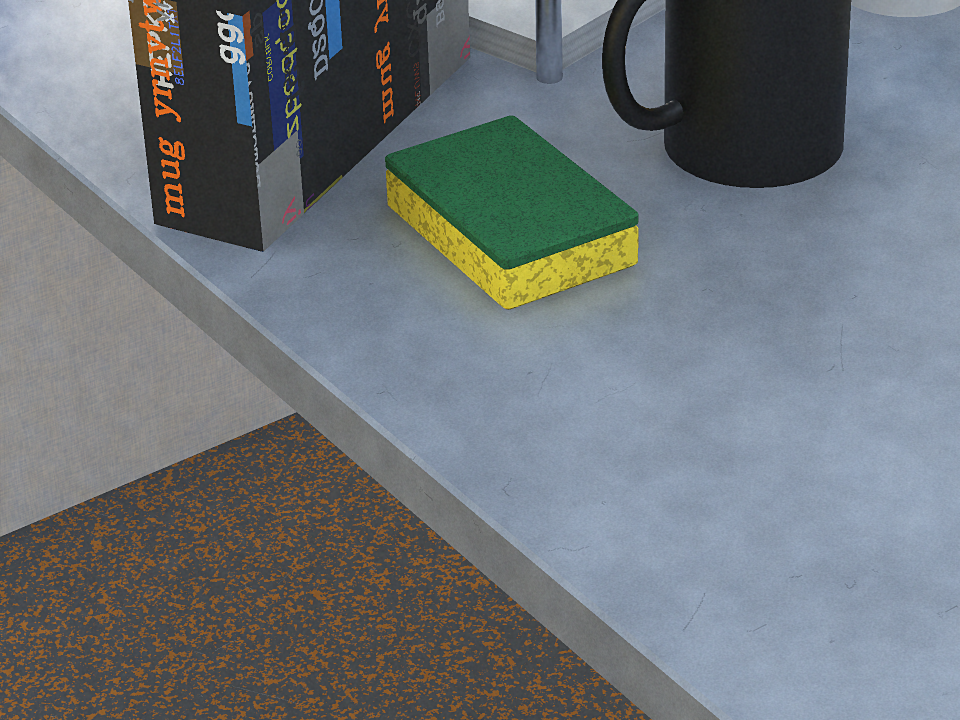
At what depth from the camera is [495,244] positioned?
3.556ft

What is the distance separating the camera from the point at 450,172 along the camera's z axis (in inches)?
44.60

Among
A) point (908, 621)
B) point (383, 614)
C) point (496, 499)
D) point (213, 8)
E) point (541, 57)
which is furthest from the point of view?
point (383, 614)

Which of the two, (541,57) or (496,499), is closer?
(496,499)

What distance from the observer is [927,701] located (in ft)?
2.911

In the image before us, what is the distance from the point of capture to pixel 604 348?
1.066 metres

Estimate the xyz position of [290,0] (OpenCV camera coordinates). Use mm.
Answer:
(-78, -149, 1102)

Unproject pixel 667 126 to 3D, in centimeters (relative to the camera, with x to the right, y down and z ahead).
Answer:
(8.2, -10.2, 116.5)

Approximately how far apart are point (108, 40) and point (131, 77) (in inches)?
1.64

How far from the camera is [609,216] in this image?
1.099 metres

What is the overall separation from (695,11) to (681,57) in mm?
27

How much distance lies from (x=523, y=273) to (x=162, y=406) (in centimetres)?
116.1

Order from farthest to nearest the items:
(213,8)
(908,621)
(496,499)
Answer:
(213,8)
(496,499)
(908,621)

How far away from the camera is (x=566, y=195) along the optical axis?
1.114m

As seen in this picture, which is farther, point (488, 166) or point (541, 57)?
point (541, 57)

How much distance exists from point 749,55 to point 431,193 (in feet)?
0.484

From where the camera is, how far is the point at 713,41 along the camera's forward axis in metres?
1.132

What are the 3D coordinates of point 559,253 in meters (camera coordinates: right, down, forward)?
(0.033, -0.044, 1.089)

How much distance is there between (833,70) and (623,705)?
912mm

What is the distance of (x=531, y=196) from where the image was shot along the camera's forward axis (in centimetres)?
111.4

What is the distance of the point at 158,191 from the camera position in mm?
1143

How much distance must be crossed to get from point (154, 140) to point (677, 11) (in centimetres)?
23.0
